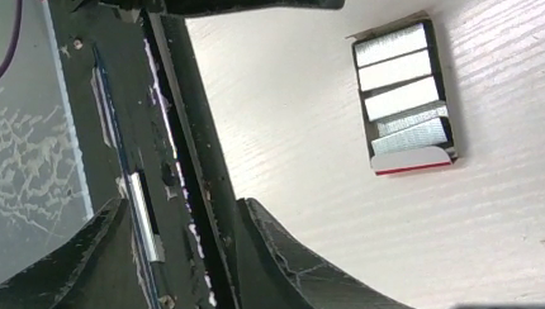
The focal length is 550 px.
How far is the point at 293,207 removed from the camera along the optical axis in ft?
1.07

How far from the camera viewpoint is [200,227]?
0.38 meters

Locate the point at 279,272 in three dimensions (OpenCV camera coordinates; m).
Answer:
(0.001, 0.020, 0.092)

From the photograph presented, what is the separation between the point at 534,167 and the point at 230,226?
7.32 inches

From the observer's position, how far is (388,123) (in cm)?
28.0

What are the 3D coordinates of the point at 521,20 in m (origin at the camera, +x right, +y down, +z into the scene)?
(0.104, -0.057, 0.250)

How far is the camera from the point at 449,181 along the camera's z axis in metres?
0.27

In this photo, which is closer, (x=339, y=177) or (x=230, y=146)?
(x=339, y=177)

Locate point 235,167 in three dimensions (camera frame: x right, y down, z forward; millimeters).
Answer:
(-25, 8, 354)

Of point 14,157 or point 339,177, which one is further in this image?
point 14,157

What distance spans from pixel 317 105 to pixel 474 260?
111mm

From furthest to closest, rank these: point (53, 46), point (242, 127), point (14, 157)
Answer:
point (14, 157)
point (53, 46)
point (242, 127)

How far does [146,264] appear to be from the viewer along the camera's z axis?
1.338ft

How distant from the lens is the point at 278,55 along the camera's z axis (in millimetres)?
330

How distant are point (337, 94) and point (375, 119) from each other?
3.1 centimetres

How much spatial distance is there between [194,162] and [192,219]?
4.0cm

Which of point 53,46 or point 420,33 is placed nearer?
point 420,33

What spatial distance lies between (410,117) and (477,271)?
7.6 centimetres

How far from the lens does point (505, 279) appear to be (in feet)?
0.84

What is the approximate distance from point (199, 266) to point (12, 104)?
30.6cm

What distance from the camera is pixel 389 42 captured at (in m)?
0.28

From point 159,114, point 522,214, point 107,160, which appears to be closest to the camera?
point 522,214

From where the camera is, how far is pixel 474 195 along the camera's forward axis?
0.867 feet
